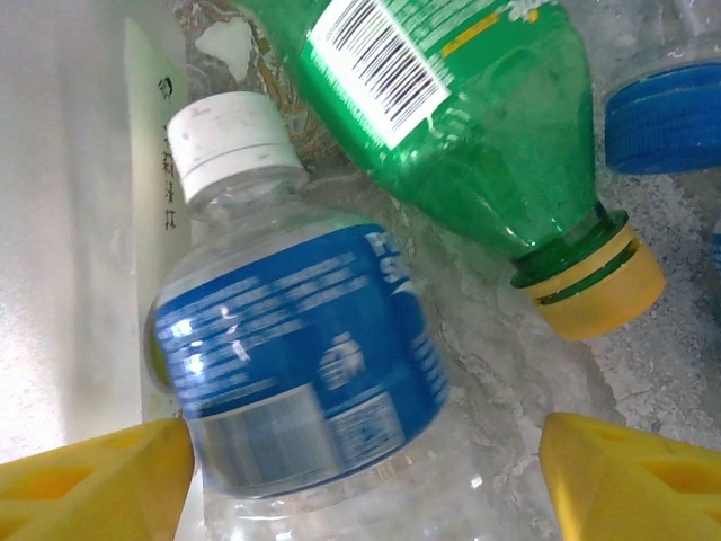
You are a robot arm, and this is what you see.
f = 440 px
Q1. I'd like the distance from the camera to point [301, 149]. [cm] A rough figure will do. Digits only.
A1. 15

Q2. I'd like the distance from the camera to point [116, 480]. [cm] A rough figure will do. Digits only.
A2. 7

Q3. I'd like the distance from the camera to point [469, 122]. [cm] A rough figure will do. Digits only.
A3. 9

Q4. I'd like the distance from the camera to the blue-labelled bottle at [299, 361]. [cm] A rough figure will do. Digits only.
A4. 8

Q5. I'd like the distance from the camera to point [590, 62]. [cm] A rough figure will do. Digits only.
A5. 14

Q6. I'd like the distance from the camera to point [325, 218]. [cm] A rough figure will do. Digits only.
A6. 9

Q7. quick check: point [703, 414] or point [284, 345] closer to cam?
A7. point [284, 345]

